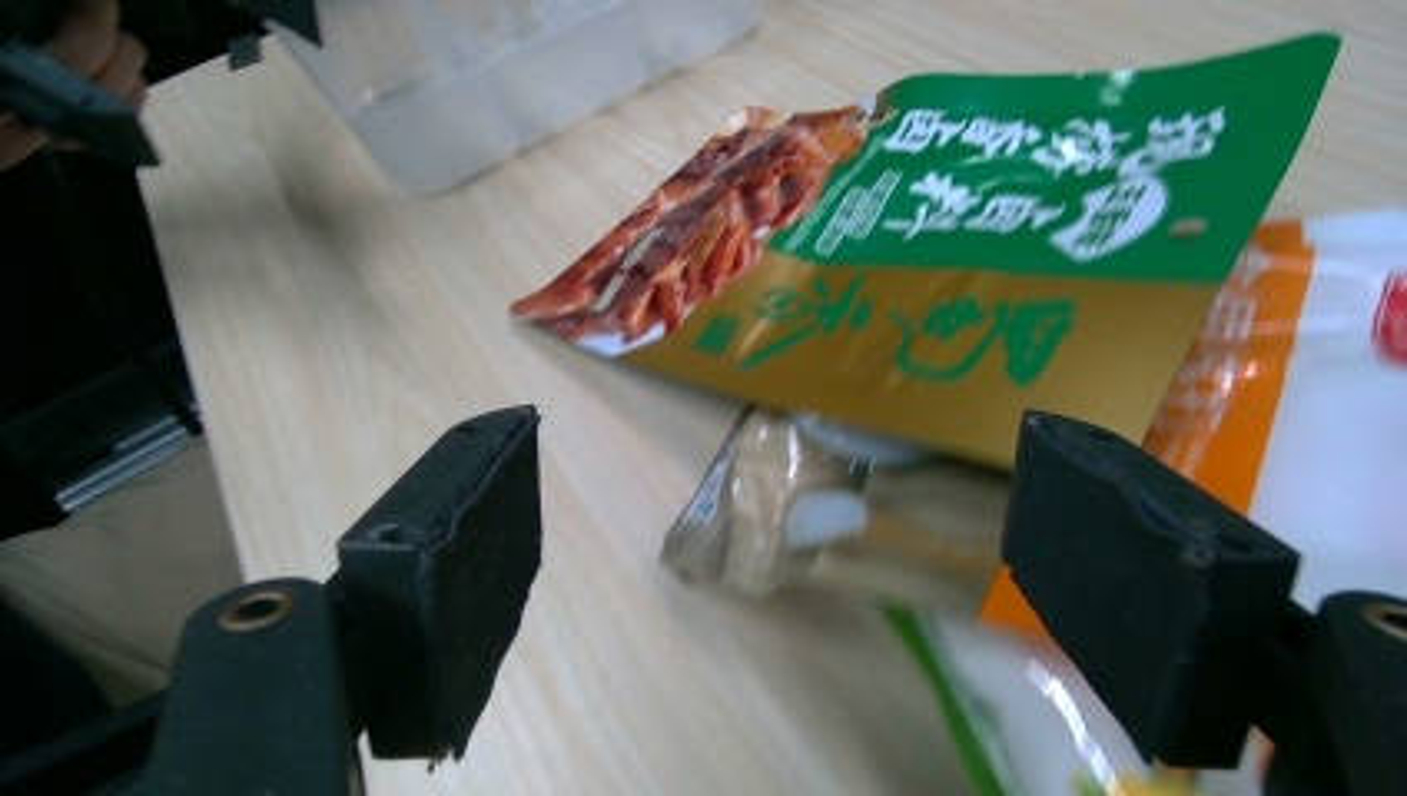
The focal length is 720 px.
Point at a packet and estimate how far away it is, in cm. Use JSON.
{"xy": [930, 257], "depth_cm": 20.8}
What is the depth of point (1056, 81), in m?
0.24
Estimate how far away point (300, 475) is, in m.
0.26
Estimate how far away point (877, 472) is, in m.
0.18
